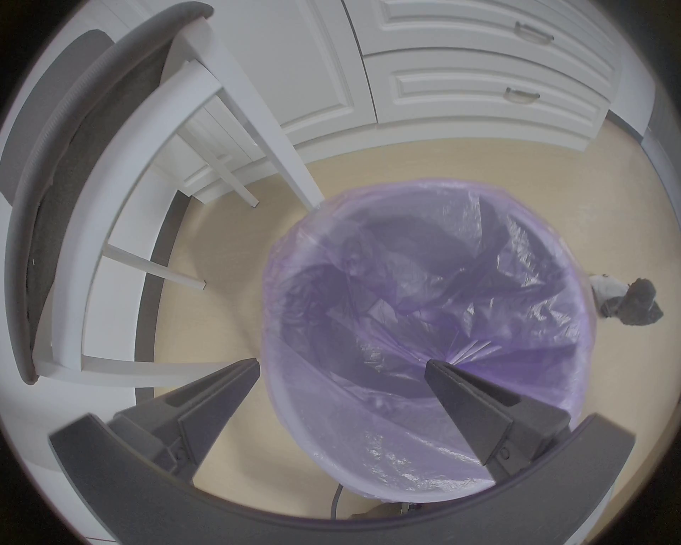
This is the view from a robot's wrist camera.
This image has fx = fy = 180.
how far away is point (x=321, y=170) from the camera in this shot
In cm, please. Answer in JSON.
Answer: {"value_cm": 51.5}
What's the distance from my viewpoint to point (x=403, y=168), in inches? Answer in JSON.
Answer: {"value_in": 16.8}
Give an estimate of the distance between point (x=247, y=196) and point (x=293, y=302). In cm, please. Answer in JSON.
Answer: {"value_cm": 52.6}
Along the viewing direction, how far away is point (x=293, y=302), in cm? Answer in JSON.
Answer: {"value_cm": 13.6}
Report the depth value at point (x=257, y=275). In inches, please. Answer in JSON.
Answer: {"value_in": 18.3}
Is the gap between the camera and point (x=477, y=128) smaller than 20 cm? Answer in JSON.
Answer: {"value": false}
